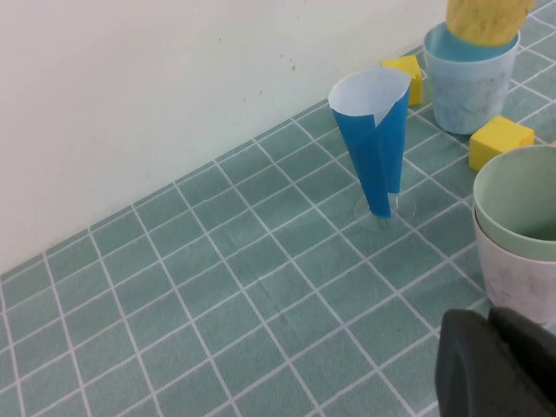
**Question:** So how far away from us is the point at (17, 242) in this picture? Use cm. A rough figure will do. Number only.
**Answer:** 52

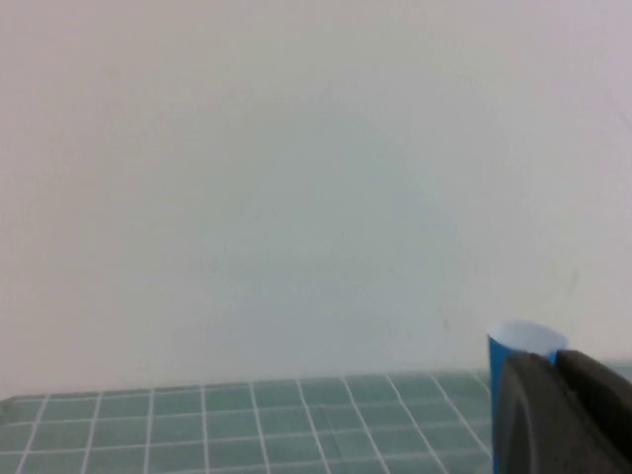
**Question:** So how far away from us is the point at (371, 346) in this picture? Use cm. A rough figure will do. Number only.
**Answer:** 65

